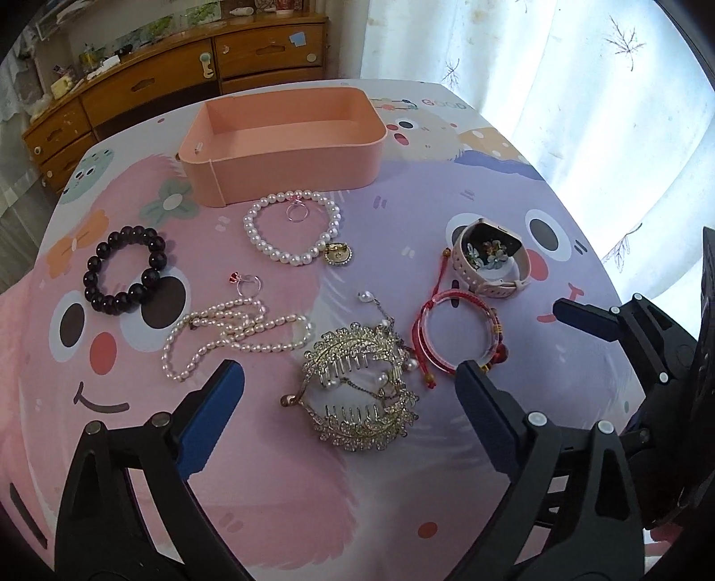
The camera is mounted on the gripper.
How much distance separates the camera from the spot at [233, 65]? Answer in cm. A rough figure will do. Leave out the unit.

58

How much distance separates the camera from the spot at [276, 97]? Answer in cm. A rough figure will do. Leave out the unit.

24

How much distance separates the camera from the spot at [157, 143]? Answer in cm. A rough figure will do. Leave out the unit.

26

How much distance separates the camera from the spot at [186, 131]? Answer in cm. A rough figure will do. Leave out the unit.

27

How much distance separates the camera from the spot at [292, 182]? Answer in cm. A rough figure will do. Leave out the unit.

21

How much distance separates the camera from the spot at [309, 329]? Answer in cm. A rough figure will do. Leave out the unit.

16

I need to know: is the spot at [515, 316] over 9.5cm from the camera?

yes

